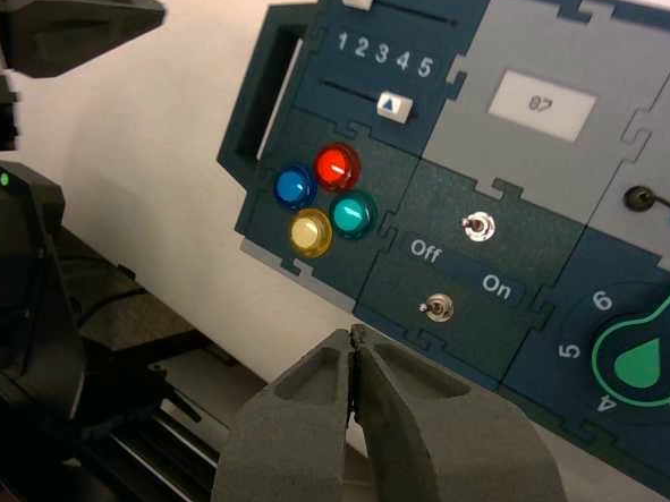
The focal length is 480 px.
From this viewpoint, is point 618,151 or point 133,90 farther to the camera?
point 133,90

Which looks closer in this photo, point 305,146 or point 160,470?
point 305,146

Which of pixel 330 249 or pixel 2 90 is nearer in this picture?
pixel 2 90

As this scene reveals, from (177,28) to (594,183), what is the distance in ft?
1.400

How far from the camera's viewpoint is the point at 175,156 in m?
0.499

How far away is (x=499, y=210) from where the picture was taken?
280 mm

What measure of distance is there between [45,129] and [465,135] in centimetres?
53.5

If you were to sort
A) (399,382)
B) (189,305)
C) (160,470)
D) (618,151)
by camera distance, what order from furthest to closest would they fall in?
(189,305) > (160,470) > (618,151) > (399,382)

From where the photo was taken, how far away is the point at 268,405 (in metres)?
0.085

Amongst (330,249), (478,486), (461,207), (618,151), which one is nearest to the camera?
(478,486)

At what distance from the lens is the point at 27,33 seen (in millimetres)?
225

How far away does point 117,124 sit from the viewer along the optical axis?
1.750 feet

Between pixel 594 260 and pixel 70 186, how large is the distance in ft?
1.832

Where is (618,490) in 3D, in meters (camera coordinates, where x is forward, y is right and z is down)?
(0.251, 0.148, 0.125)

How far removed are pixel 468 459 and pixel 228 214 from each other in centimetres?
42.4

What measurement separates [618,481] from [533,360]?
0.071m

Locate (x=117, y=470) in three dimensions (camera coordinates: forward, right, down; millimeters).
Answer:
(418, -192, 195)

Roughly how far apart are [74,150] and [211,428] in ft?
1.208

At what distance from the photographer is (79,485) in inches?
16.03

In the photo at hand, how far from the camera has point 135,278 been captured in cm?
52.9

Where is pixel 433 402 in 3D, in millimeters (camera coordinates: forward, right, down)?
(87, 18, 27)

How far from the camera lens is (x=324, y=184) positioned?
319mm

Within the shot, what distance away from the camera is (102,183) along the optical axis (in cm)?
54.7
